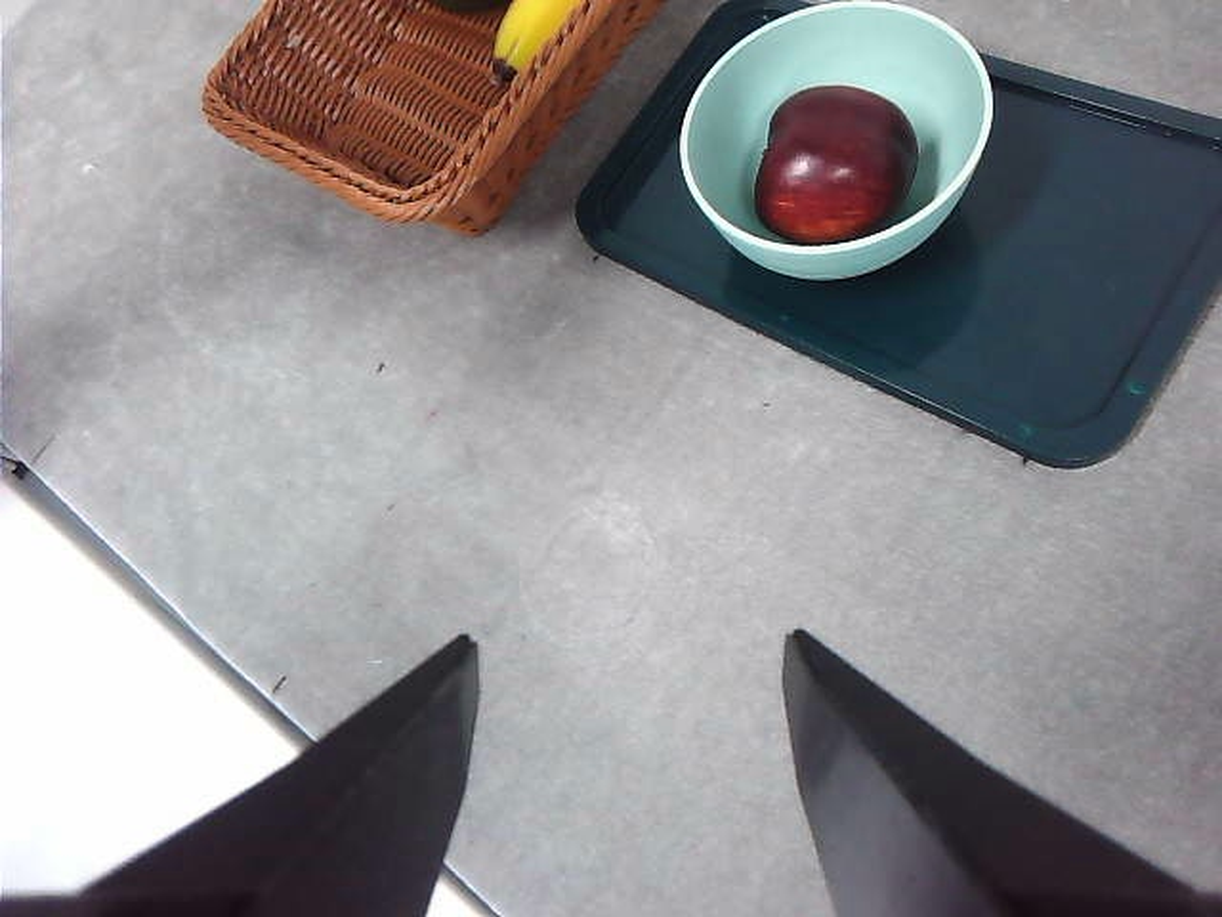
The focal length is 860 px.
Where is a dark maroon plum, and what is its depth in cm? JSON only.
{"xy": [833, 161], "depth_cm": 33.6}
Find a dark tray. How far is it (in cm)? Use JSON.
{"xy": [1072, 287], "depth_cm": 34.6}
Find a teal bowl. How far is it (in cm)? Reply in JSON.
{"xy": [915, 75], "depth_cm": 35.6}
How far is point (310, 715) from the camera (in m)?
0.378
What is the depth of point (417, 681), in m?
0.106
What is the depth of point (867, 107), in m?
0.342
